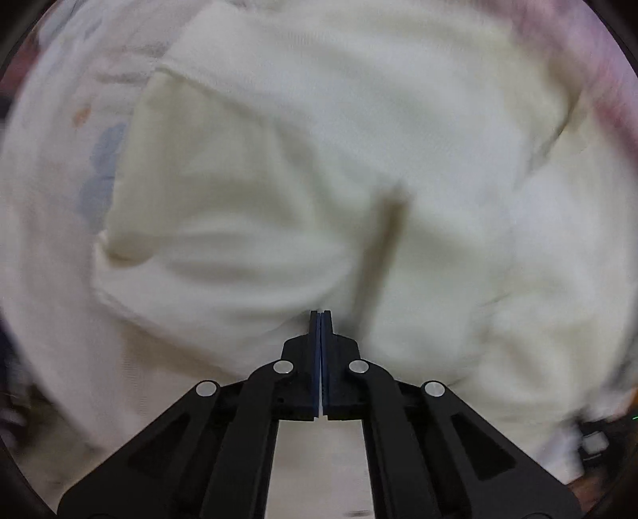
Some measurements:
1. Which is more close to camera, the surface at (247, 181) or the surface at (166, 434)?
The surface at (166, 434).
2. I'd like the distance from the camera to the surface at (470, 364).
119 millimetres or so.
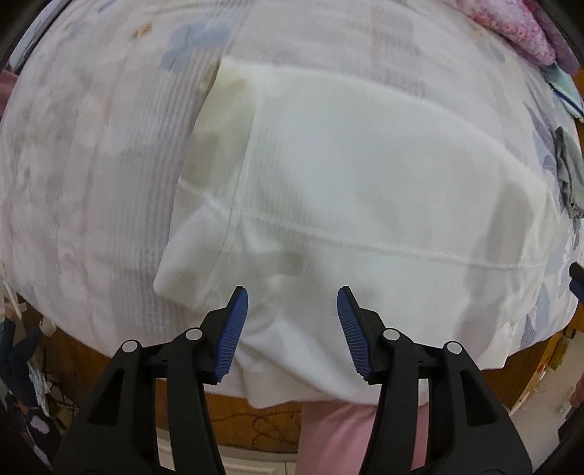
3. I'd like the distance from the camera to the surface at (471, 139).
180 millimetres or so.
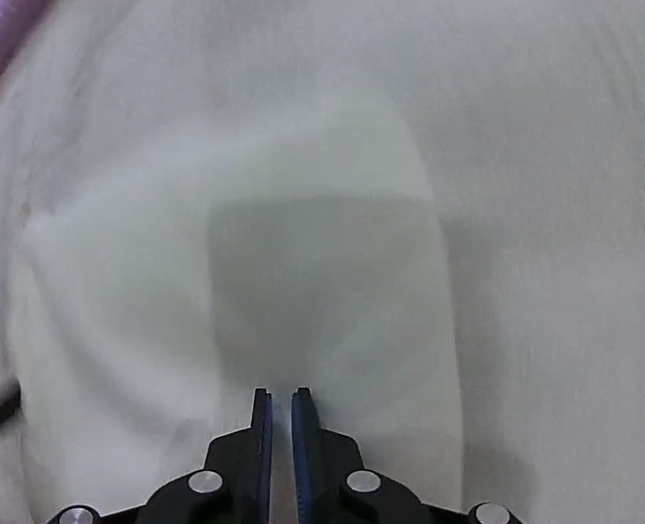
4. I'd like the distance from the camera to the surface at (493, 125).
119 millimetres or so.
